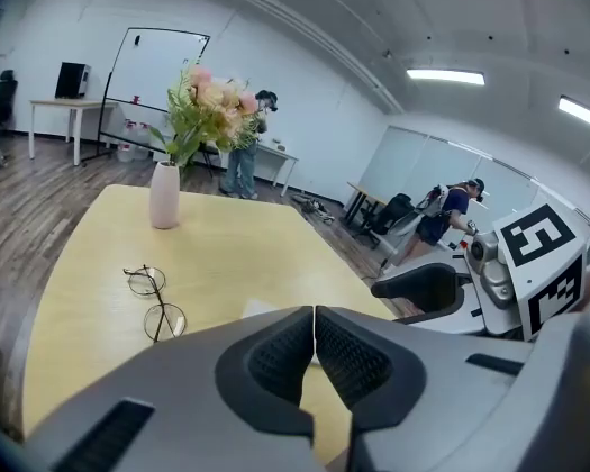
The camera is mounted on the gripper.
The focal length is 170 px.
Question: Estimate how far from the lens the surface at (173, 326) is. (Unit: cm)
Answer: 18.9 cm

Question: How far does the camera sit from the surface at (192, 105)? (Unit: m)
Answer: 0.186 m

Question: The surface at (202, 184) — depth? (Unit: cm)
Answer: 228.2 cm

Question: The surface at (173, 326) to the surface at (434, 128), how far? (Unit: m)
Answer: 4.589 m

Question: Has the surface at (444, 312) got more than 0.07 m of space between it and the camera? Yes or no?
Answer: yes

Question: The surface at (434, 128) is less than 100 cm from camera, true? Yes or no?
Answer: no

